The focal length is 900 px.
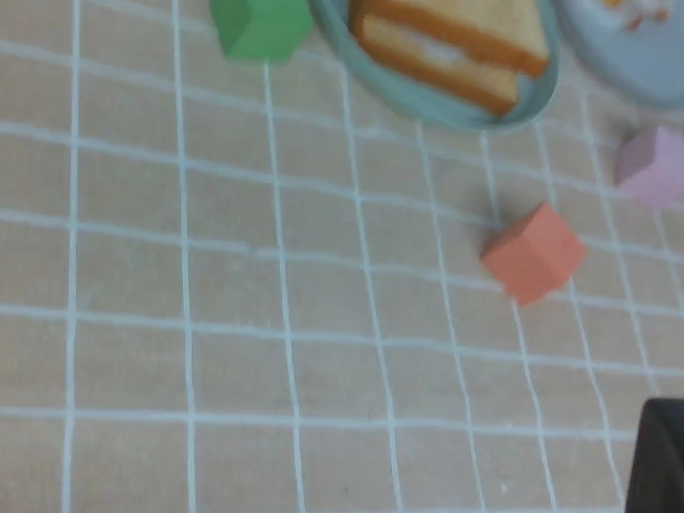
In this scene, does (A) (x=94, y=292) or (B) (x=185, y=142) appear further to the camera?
(B) (x=185, y=142)

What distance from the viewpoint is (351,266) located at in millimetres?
445

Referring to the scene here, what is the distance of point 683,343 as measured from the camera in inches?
22.20

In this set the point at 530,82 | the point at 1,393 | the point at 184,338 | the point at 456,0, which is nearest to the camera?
the point at 1,393

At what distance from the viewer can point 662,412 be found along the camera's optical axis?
0.11m

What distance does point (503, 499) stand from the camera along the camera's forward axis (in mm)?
439

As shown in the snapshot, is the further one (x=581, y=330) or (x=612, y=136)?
(x=612, y=136)

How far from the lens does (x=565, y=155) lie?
574 mm

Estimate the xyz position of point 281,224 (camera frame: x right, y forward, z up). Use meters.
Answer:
(-0.029, 0.432, 0.015)

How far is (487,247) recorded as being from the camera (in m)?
0.50

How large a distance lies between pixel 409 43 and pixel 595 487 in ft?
0.85

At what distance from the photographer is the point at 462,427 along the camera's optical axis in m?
0.44

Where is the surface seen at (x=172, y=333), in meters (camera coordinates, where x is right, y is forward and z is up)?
(-0.071, 0.379, -0.032)

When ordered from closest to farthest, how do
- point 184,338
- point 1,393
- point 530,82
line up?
point 1,393
point 184,338
point 530,82

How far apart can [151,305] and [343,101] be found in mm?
170

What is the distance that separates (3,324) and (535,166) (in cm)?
33.4

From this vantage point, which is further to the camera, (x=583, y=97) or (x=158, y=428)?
(x=583, y=97)

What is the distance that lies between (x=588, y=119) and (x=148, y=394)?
37.1 cm

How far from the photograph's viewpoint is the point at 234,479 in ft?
1.21

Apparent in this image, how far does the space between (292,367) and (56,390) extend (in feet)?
0.34

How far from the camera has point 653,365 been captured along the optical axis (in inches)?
21.25

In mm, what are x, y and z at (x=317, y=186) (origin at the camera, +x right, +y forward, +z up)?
(-12, 453, 35)

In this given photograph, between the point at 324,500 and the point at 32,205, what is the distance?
6.80 inches
